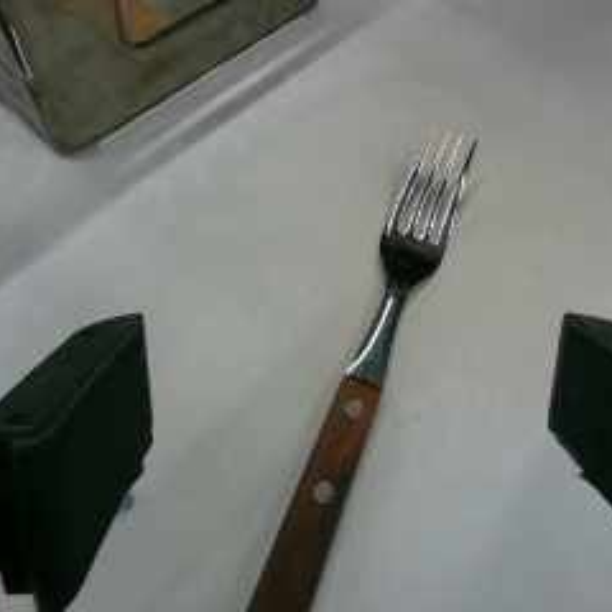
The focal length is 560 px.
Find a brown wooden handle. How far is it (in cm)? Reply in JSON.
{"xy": [291, 575], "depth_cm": 14.7}
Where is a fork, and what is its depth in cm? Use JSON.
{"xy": [419, 225], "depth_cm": 21.5}
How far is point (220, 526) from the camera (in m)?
0.158
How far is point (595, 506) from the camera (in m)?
0.172
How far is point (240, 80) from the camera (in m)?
0.241
